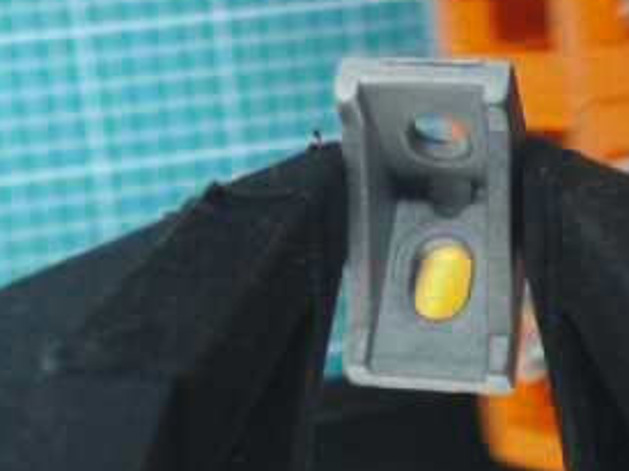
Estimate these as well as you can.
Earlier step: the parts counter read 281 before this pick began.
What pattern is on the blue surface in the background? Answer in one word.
Grid
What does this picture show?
A grey metal bracket with two holes is held between dark gripper fingers, with a blurry blue surface and something orange behind it.
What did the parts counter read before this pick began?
The parts counter read 281.
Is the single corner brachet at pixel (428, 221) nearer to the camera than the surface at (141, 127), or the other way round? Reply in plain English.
Between the single corner brachet at pixel (428, 221) and the surface at (141, 127), the nearer to the camera turns out to be the single corner brachet at pixel (428, 221).
